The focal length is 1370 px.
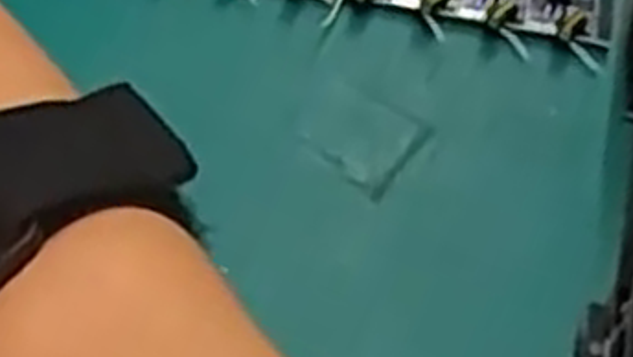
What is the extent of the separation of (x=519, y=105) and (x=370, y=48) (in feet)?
0.120

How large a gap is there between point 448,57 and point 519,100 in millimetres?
19

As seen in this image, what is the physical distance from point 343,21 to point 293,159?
4.3 centimetres

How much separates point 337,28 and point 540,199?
63 millimetres

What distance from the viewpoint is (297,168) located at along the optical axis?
30.3 centimetres

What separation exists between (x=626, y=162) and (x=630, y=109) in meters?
0.014

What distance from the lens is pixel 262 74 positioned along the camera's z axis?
1.041 feet

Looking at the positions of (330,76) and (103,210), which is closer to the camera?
(103,210)

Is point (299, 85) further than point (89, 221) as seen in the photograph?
Yes

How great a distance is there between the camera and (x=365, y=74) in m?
0.320

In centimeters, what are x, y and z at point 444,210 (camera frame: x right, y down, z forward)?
(2.7, 0.7, 29.9)

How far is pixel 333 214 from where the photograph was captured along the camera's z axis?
0.299m

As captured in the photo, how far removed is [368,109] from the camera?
314 mm

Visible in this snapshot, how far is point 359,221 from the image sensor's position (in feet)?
0.976

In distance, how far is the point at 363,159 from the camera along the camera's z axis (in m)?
0.302

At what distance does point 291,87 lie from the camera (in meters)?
0.316

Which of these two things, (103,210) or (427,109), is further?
(427,109)

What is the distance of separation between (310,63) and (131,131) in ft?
0.357

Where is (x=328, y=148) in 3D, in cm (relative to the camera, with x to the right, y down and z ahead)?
(0.3, -0.7, 30.4)

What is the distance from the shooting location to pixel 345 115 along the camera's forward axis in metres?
0.311

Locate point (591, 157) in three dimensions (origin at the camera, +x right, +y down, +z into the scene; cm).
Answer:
(6.0, -0.5, 31.2)
